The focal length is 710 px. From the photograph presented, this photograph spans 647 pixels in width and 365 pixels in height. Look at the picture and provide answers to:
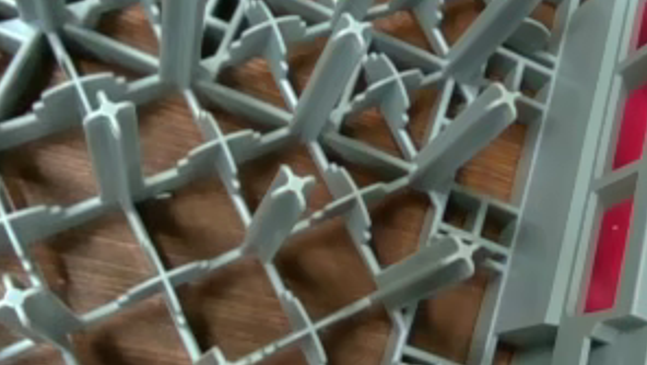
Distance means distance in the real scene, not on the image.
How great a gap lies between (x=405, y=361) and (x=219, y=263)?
0.263 ft

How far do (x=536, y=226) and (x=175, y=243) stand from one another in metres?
0.14

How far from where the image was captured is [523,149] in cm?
31.5

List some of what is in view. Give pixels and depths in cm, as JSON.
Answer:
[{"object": "grey dishwasher rack", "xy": [252, 138], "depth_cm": 26.9}]

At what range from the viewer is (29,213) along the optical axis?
0.787 feet

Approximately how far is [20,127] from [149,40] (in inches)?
2.41

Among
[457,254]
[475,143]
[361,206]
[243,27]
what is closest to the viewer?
[457,254]

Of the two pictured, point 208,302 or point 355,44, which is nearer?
point 355,44

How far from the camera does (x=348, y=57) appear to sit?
220 mm

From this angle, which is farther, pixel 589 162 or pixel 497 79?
pixel 497 79

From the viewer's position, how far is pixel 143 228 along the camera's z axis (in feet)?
0.87

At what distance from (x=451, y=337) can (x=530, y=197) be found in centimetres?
6.7

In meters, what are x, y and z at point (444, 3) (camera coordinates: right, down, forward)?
(0.056, -0.082, 0.323)

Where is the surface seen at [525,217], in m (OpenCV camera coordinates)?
(0.085, 0.015, 0.288)

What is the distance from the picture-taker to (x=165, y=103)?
0.950 feet

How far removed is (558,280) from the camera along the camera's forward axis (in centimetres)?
24.4

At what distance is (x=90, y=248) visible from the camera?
0.884ft

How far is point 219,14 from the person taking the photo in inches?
11.75
